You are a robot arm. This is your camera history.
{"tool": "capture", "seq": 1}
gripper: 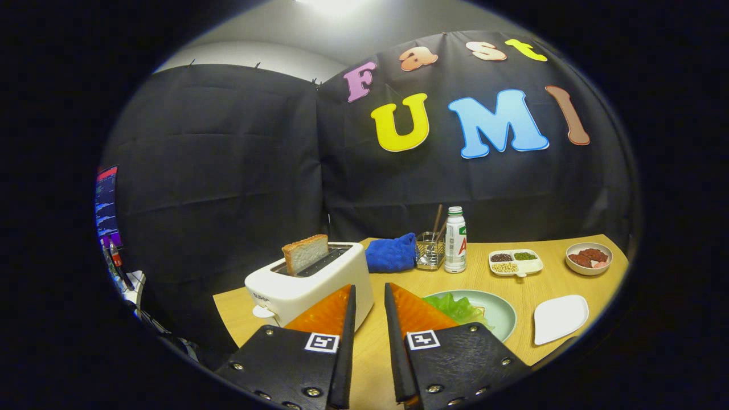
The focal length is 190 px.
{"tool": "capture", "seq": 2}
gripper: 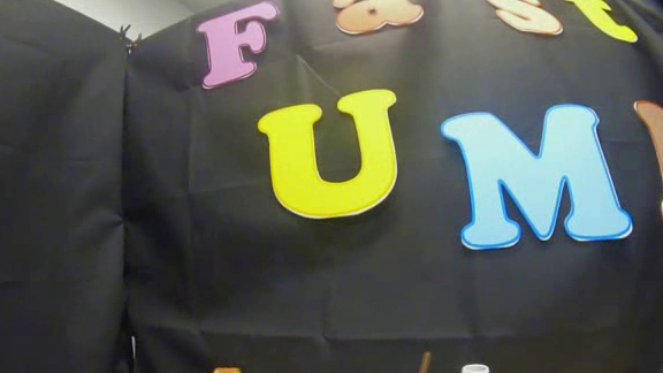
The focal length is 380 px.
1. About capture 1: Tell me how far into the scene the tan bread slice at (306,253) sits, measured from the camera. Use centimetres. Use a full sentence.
The tan bread slice at (306,253) has a depth from the camera of 24.3 cm.
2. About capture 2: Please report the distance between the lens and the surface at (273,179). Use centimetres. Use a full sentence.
The camera sees the surface at (273,179) at a depth of 83.5 cm.
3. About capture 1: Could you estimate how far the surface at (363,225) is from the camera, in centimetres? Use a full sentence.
The range from the camera to the surface at (363,225) is 99.8 cm.
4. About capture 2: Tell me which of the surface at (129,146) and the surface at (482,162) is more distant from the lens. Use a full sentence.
Comparing the surface at (129,146) with the surface at (482,162), the object at greater depth is the surface at (129,146).
